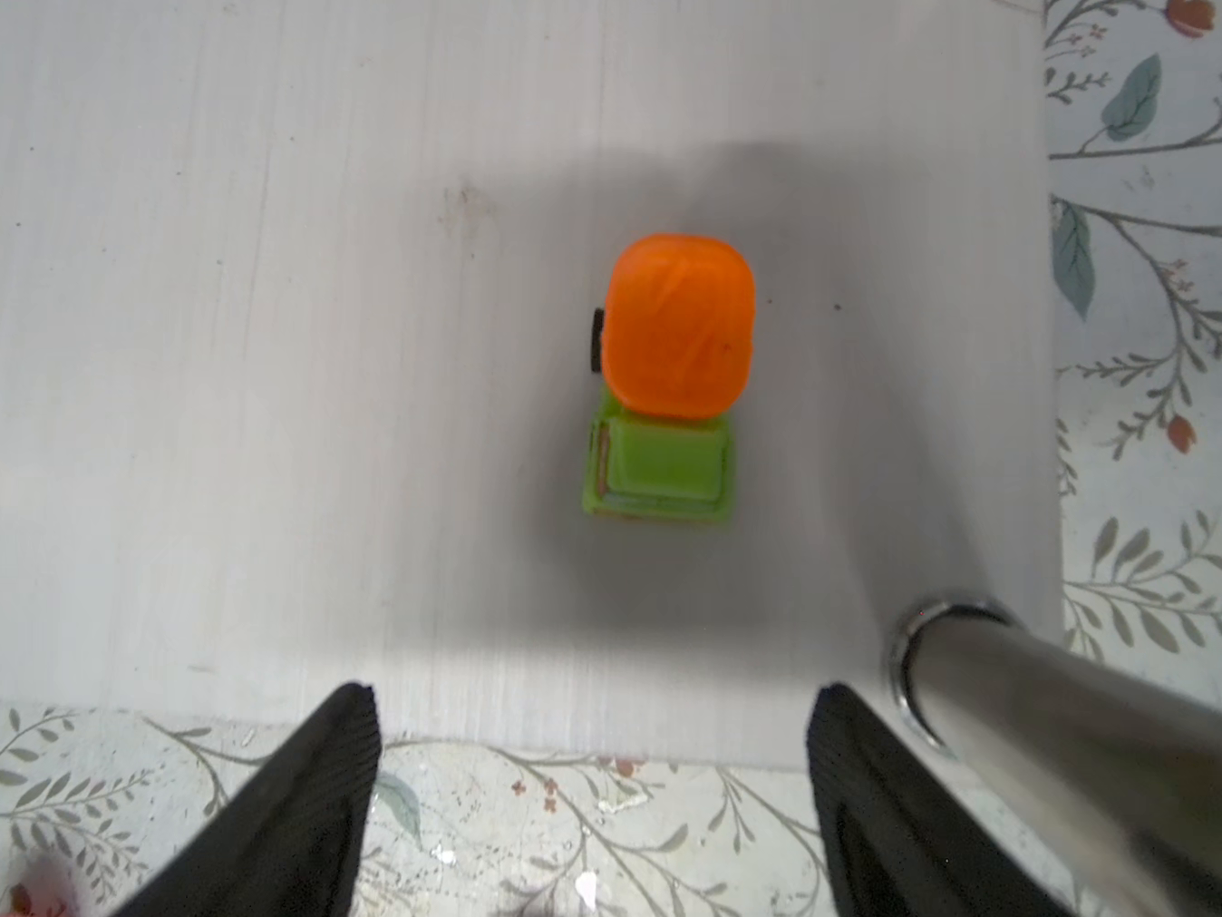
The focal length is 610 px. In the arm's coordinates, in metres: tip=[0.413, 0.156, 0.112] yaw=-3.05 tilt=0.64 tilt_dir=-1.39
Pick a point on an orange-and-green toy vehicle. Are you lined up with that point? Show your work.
Orange-and-green toy vehicle: pixel (666, 386)
Going straight down, the gripper lands at: (601, 654)
Offset right in the picture ≈ 0.012 m
Offset up in the picture ≈ 0.048 m
Picture right, in the arm's axes = (cos(yaw), sin(yaw)) = (cos(-3.05), sin(-3.05)) = (-0.996, -0.091)
Picture up, in the arm's axes = (-sin(yaw), cos(yaw)) = (0.091, -0.996)
Move = offset right * picture right + offset up * picture up = 0.012 * (-0.996, -0.091) + 0.048 * (0.091, -0.996) = (-0.008, -0.049) m
New position = tip + move = (0.413, 0.156) + (-0.008, -0.049) = (0.405, 0.107) m
Distance to move = sqrt((-0.008)^2 + (-0.049)^2) = 0.050 m
Lined up (within 0.02 m)? 0.050 >= 0.02, so no
